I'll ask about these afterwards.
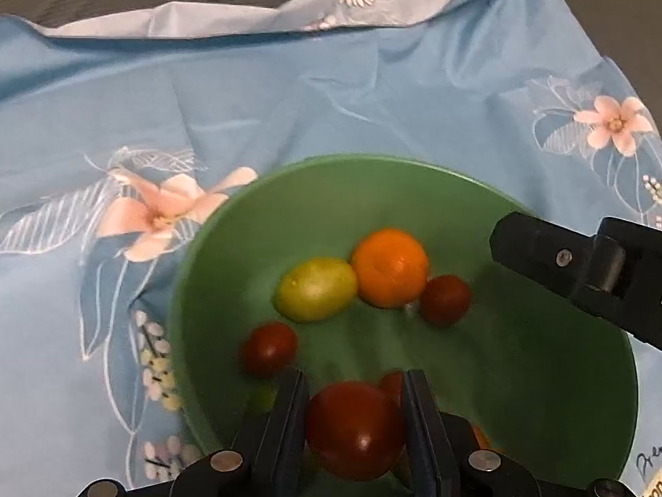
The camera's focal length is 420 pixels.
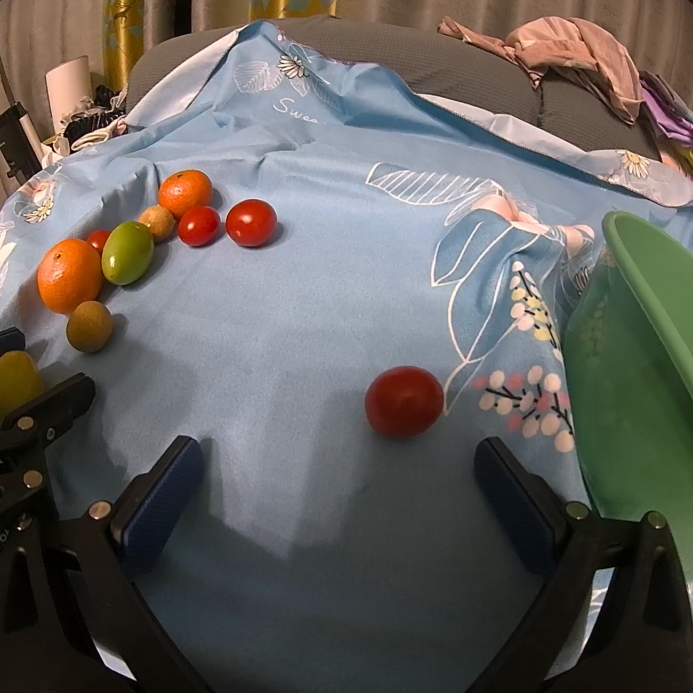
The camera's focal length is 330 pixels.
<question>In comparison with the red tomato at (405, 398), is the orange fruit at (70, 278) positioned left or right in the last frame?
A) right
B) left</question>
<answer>B) left</answer>
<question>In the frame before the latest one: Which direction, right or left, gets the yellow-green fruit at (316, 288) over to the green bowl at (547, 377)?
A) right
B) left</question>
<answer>A) right</answer>
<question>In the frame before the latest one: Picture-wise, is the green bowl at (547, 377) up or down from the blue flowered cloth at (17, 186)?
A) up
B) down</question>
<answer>B) down</answer>
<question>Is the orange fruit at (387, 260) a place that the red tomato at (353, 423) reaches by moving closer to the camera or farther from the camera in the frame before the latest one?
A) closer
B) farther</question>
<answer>B) farther</answer>
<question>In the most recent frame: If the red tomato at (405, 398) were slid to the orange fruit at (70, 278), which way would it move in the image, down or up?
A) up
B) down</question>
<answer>A) up</answer>
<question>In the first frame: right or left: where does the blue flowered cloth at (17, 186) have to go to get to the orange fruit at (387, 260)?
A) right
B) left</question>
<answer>A) right</answer>
